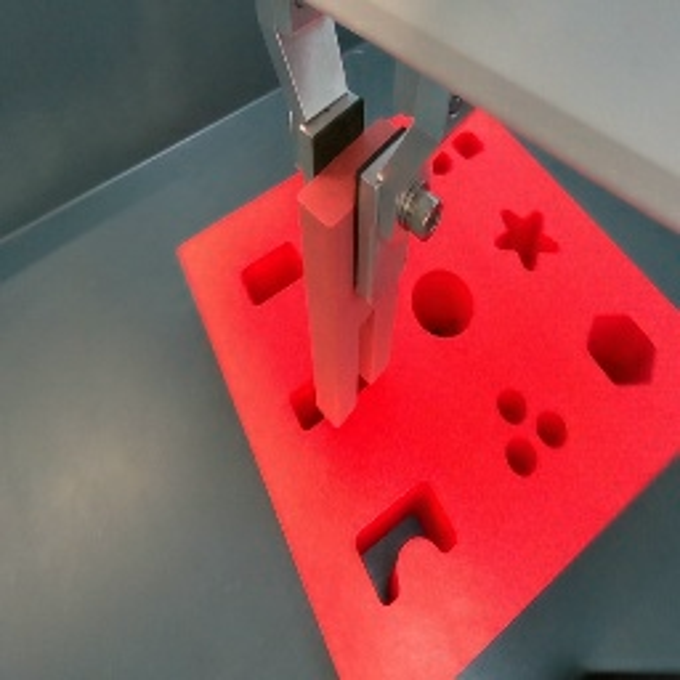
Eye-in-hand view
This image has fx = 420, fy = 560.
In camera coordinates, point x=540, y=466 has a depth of 19.8 centimeters.
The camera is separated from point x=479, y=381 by 21.7 centimeters.
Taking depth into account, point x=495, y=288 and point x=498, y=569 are 11.7 centimeters apart.
